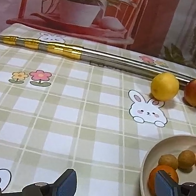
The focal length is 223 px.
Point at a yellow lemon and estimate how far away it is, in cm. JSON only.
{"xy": [165, 86], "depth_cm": 40.5}
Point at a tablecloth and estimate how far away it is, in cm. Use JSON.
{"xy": [29, 122], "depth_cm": 30.4}
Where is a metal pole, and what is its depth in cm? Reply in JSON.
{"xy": [118, 60], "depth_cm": 47.5}
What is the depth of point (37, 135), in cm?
29.2
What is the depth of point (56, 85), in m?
0.39
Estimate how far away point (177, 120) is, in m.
0.40
